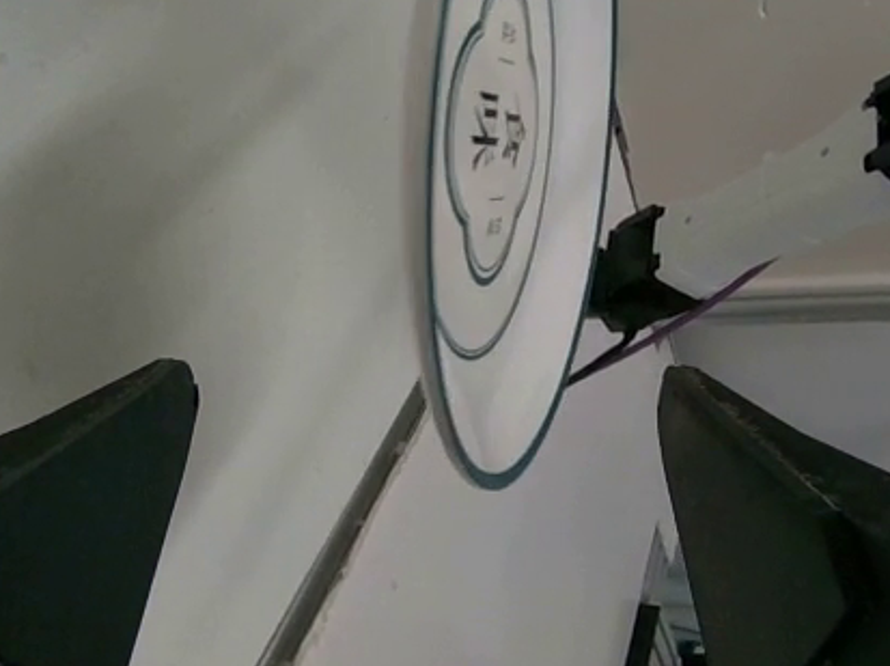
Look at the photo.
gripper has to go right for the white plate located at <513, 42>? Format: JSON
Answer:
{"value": true}
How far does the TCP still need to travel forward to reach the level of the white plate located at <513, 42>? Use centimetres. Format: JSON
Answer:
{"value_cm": 11.1}
